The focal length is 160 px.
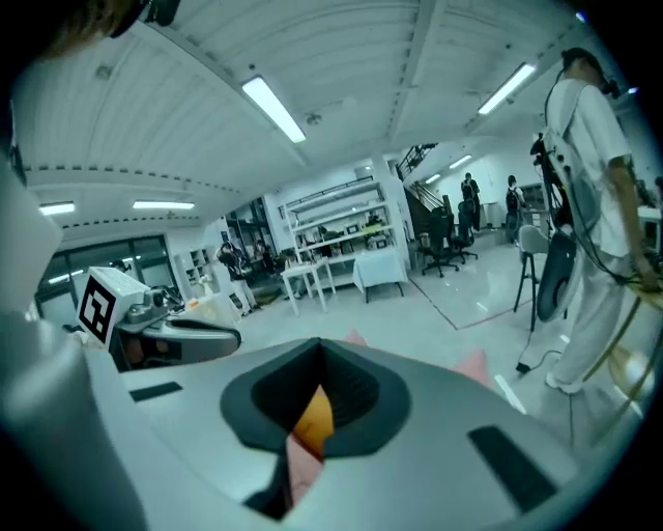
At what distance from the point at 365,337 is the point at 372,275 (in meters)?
0.872

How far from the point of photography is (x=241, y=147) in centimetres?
187.3

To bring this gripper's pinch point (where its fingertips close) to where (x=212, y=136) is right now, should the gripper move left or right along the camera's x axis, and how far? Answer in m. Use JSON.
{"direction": "left", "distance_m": 1.397}

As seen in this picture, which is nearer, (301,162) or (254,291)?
(301,162)

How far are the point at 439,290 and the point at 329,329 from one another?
159.3cm

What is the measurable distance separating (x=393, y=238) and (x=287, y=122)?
2.686 m

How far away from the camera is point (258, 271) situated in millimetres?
5485

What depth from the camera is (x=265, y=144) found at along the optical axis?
2.019 m

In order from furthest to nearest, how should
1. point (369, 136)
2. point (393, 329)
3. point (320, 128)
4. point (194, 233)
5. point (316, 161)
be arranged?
1. point (194, 233)
2. point (316, 161)
3. point (369, 136)
4. point (320, 128)
5. point (393, 329)

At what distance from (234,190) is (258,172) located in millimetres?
824

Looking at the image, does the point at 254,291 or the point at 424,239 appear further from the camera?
the point at 254,291

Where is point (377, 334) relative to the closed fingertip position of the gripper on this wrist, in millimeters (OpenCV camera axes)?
(576, 670, 1401)

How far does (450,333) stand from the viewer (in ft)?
3.686

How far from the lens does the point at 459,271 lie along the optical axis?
84.38 inches

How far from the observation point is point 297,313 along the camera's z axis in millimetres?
2444

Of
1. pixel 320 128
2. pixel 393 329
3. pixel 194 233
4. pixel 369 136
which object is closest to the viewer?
pixel 393 329

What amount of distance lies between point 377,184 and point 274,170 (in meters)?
2.118

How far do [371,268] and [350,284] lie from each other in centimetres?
119.7

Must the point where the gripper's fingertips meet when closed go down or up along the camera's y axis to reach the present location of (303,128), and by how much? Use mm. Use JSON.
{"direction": "up", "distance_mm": 2129}

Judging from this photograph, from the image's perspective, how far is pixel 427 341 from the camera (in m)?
1.160

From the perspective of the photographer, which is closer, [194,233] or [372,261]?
[372,261]

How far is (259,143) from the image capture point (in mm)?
1939

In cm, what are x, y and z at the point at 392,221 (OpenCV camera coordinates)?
(135.9, -86.4, 287.3)

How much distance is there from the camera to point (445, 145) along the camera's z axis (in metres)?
2.912

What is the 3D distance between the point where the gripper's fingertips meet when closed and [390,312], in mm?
1975

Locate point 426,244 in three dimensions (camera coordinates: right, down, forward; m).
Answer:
(2.039, -0.415, 2.751)

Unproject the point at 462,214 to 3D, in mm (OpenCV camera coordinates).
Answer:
(2600, -953, 2270)
